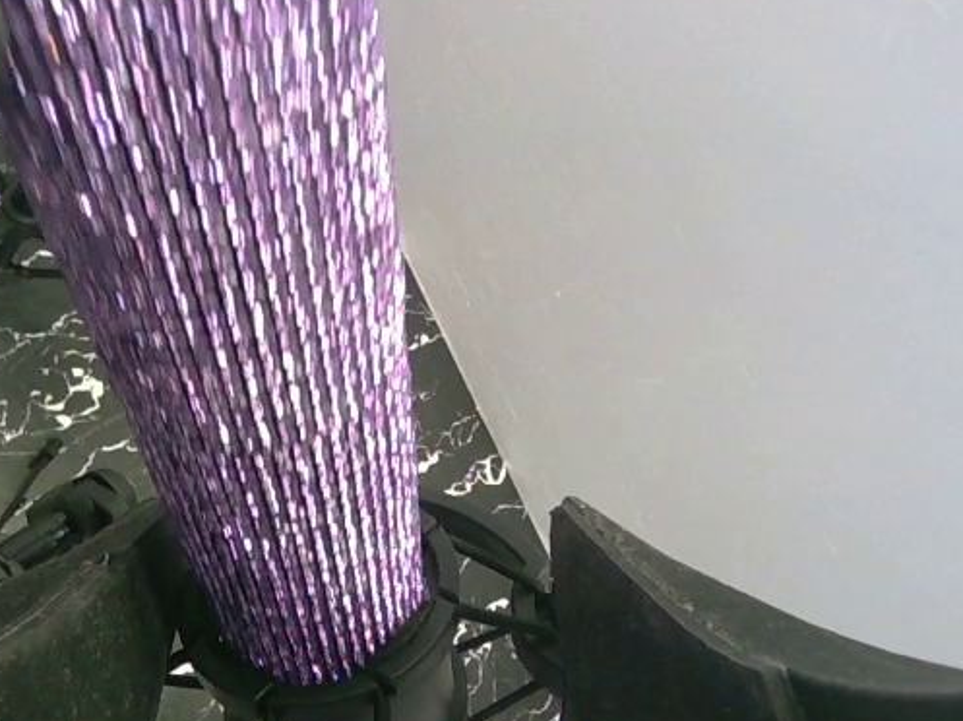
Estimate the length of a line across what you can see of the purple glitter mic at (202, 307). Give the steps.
True span ≈ 3.9 cm
Endpoints: (86, 320), (404, 286)
Span in pixels = sqrt((404 - 86)^2 + (320 - 286)^2) = 320 px
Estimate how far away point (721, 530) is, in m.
0.584
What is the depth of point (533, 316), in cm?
63.2
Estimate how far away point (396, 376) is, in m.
0.104
